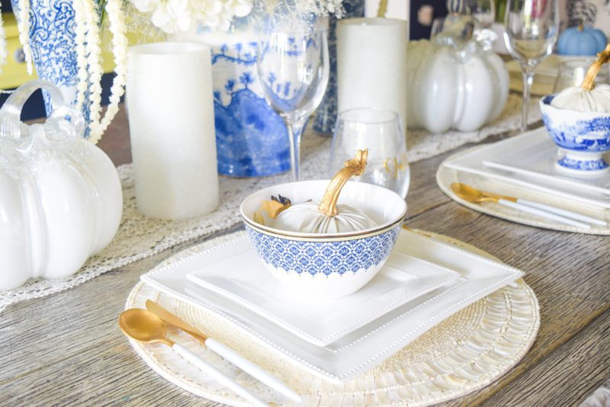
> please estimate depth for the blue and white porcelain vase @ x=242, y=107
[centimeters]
roughly 138.0 cm
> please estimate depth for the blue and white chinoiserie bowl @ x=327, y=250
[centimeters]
roughly 92.1 cm
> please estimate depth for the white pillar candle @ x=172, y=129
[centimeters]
roughly 123.0 cm
